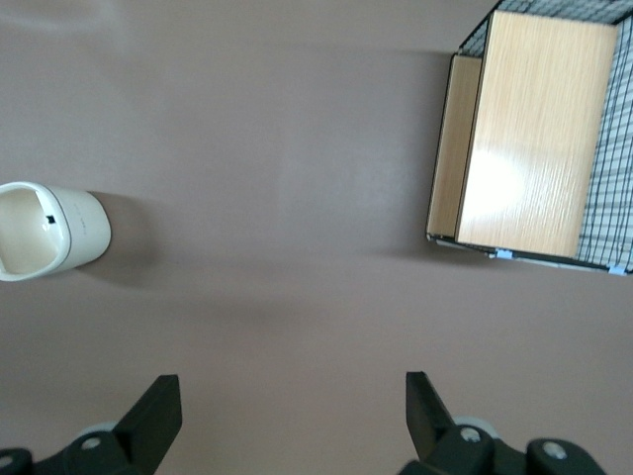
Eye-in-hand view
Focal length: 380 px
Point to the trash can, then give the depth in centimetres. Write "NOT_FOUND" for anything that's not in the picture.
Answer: (49,231), 55.5 cm
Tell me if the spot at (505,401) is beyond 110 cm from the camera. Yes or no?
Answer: no
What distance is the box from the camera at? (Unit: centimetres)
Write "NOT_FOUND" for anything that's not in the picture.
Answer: approx. 46.4 cm
